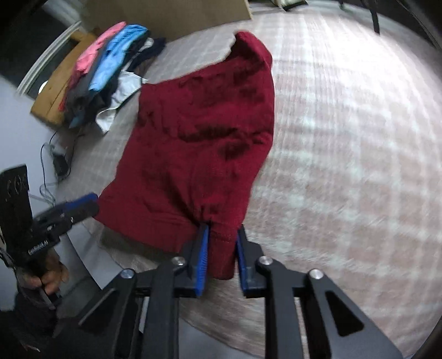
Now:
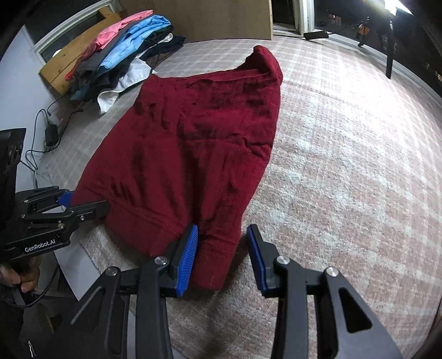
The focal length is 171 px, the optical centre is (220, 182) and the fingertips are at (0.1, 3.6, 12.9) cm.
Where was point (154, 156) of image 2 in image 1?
[162, 163]
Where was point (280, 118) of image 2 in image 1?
[280, 100]
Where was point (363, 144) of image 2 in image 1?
[368, 110]
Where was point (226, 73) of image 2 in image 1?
[215, 65]
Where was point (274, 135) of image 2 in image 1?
[273, 120]
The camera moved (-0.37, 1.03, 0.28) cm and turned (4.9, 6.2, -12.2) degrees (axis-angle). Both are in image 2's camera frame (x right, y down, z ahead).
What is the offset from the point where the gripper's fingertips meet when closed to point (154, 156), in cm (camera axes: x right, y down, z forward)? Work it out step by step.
In image 1: (162, 163)
Lens distortion: small
Corrected for the turn = (162, 163) rotated by (-4.9, -6.2, 12.2) degrees = (145, 163)
Shift in x = 145 − 154 = -9 px, too small to triangulate
Estimated depth ≈ 15.9 cm
Right of the camera ≈ -6.6 cm
Down from the camera ≈ -2.6 cm
From the fingertips = (right, down, depth) − fingertips = (-6.6, -2.6, 15.9) − (0.1, 3.6, 12.9) = (-6.7, -6.2, 3.0) cm
If I closed now, would that point be between the fingertips? no
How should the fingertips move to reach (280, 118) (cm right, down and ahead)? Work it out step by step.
In image 1: (280, 100)
Lens distortion: too large to triangulate
Estimated depth ≈ 17.7 cm
Right of the camera ≈ 6.8 cm
Down from the camera ≈ -7.3 cm
From the fingertips = (right, down, depth) − fingertips = (6.8, -7.3, 17.7) − (0.1, 3.6, 12.9) = (6.7, -10.9, 4.8) cm
If I closed now, would that point be between the fingertips? no
